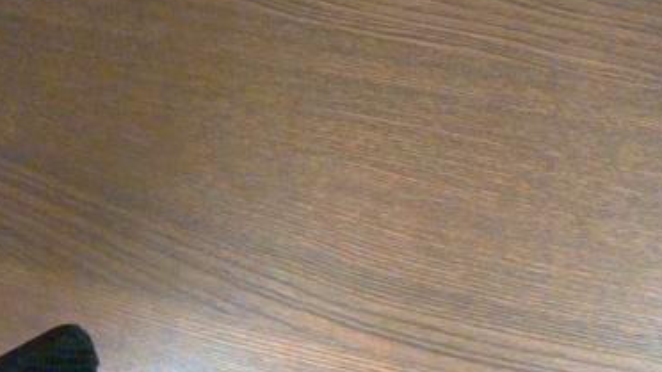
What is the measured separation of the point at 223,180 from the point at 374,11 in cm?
12.7

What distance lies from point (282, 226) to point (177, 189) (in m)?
0.065

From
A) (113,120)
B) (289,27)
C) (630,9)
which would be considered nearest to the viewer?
(630,9)

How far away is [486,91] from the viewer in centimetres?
30.1

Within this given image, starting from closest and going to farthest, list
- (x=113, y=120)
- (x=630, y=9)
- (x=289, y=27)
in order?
1. (x=630, y=9)
2. (x=289, y=27)
3. (x=113, y=120)

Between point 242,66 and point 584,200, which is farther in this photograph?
point 242,66

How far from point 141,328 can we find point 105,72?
0.490 ft

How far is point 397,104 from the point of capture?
0.313 m

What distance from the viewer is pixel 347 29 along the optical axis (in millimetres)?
317

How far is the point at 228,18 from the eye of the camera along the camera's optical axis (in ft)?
1.093

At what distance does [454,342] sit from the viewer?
0.313m

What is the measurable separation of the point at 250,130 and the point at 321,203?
0.189ft

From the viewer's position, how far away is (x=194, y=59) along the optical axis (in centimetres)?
33.9

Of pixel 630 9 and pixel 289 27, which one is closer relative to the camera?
pixel 630 9

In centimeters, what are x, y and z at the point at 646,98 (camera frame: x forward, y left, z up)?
(28.0, -16.5, 4.5)

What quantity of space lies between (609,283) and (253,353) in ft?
0.656

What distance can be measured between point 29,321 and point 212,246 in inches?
4.82

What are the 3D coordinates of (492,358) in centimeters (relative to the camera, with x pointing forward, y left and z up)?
(30.8, -8.7, -9.3)

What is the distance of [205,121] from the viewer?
0.340m

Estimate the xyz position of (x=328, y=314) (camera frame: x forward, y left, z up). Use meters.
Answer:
(0.329, 0.000, -0.071)

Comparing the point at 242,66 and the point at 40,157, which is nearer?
the point at 242,66

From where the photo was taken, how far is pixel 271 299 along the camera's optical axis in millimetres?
337

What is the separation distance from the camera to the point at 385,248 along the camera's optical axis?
31.9cm
